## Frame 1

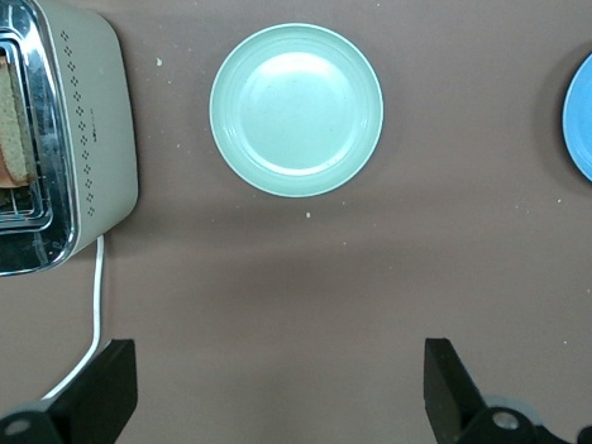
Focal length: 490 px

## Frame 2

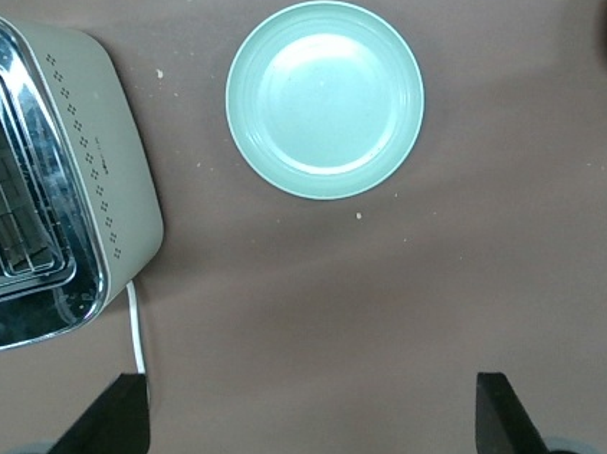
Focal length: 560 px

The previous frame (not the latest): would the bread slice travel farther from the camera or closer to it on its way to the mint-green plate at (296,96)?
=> farther
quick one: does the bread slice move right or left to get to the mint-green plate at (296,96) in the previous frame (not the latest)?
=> right
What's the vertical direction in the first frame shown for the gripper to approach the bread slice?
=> up
